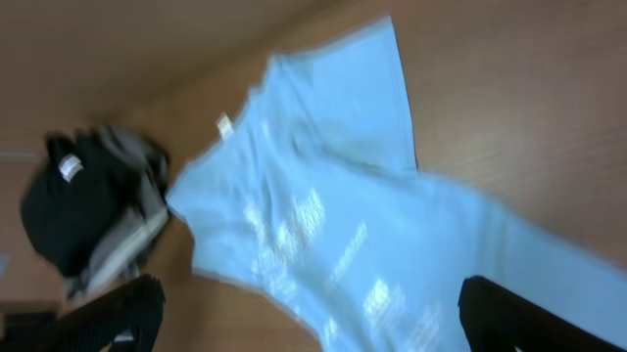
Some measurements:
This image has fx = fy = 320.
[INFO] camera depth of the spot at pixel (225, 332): 50 cm
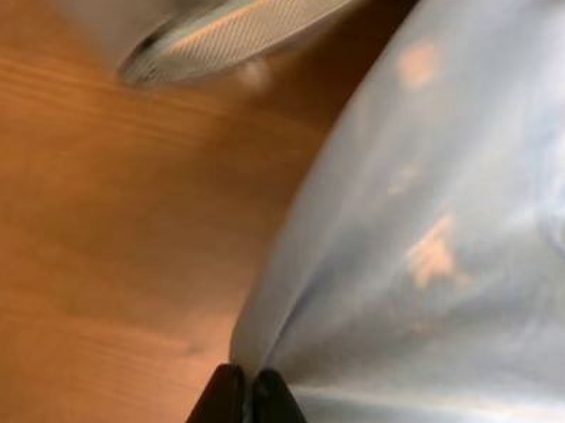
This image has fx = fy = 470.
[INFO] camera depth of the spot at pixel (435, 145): 28 cm
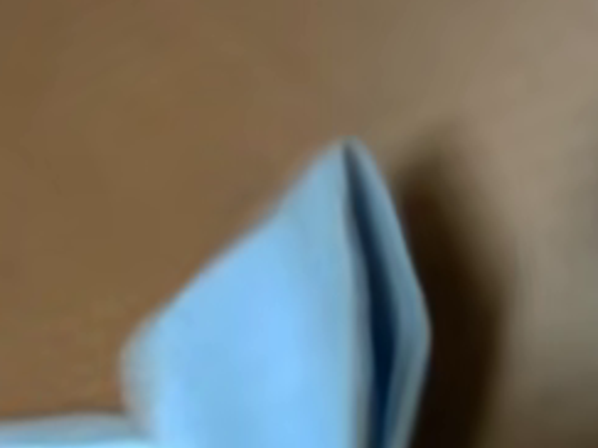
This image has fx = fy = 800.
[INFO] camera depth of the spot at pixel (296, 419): 12 cm
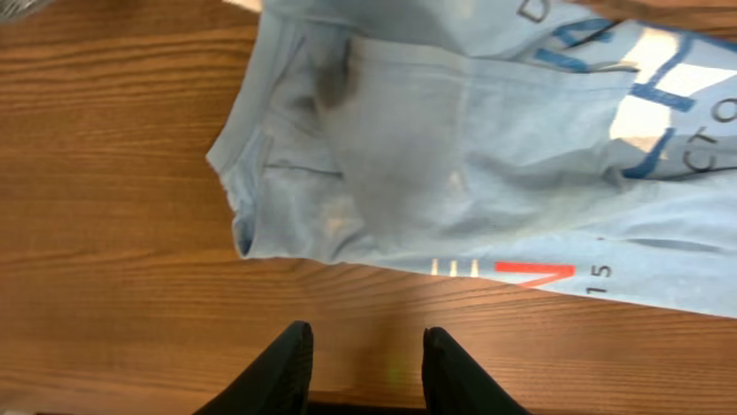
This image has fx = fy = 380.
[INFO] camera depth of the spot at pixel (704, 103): 21 cm
